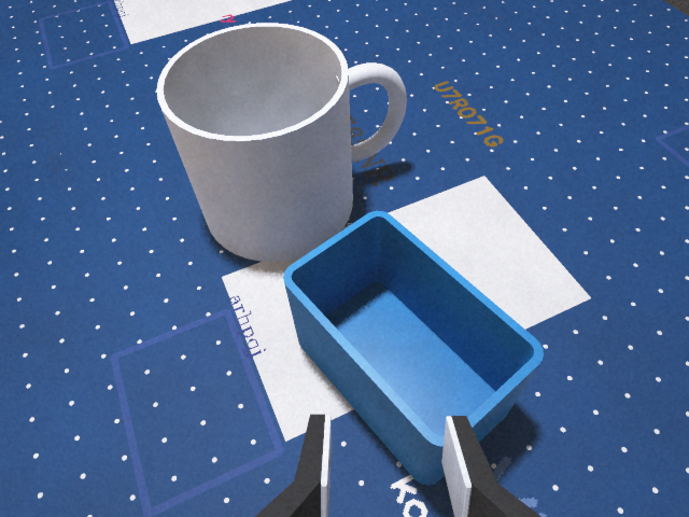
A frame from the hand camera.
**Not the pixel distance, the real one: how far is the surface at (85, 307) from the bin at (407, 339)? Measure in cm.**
17.3 cm

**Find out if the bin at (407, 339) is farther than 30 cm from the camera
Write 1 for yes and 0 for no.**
0

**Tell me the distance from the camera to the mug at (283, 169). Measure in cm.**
24.0 cm

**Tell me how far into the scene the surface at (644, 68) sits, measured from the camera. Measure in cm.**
38.4 cm

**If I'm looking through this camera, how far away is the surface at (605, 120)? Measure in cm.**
35.3 cm

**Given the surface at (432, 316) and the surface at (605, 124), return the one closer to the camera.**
the surface at (432, 316)

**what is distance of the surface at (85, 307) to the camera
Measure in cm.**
28.2 cm

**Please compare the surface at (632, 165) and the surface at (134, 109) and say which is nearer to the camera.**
the surface at (632, 165)

